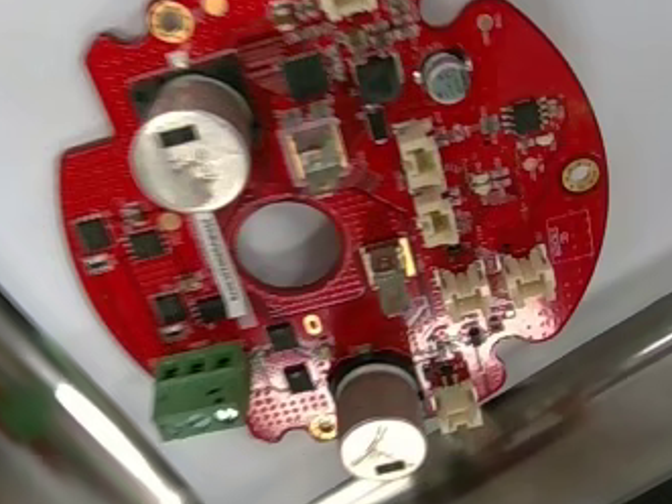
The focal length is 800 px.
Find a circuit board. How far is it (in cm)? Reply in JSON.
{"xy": [472, 185], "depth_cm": 13.1}
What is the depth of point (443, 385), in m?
0.153
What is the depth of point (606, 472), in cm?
15.5
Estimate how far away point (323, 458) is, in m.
0.169
